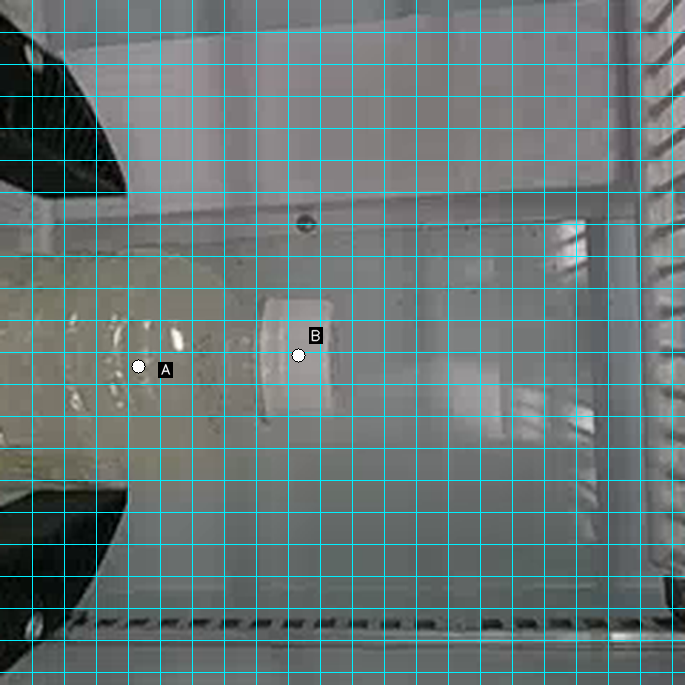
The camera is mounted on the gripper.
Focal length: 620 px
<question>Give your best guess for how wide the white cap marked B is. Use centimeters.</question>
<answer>Around 1.7 centimeters</answer>
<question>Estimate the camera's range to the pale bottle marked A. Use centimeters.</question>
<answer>Around 14.2 centimeters</answer>
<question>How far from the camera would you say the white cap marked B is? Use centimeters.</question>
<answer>Around 14.5 centimeters</answer>
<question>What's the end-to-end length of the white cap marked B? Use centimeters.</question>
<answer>Around 2.7 centimeters</answer>
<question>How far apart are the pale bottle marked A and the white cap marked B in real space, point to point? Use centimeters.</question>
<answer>Around 3.7 centimeters</answer>
